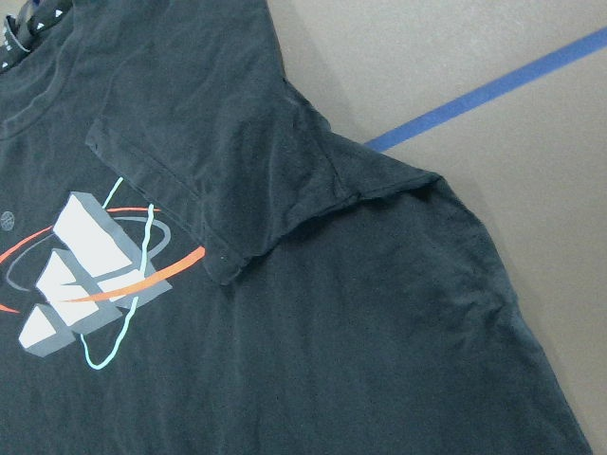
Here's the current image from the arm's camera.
Which is the closer of the two, the surface at x=412, y=56 or the surface at x=54, y=94? Use a full sentence.
=> Of the surface at x=412, y=56 and the surface at x=54, y=94, the camera is closer to the surface at x=412, y=56.
Which is the closer of the two, the surface at x=491, y=281 or the surface at x=157, y=318? Use a full sentence.
=> Of the surface at x=491, y=281 and the surface at x=157, y=318, the camera is closer to the surface at x=491, y=281.
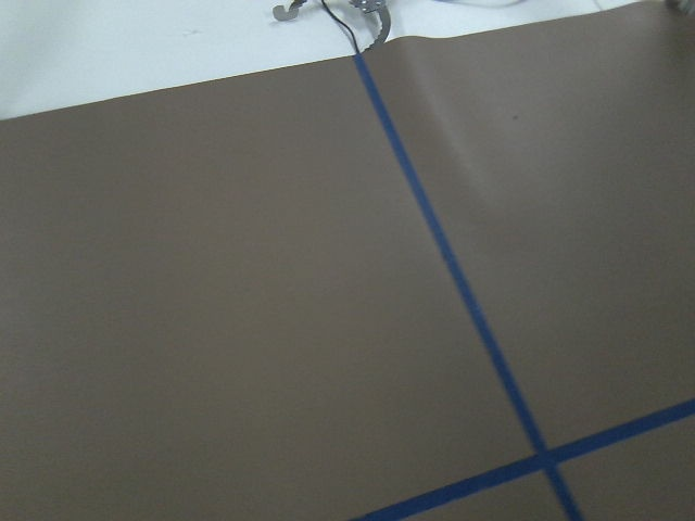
Which is the closer of the two, the surface at x=5, y=183 or the surface at x=565, y=461? Use a full sentence.
=> Of the surface at x=5, y=183 and the surface at x=565, y=461, the camera is closer to the surface at x=565, y=461.
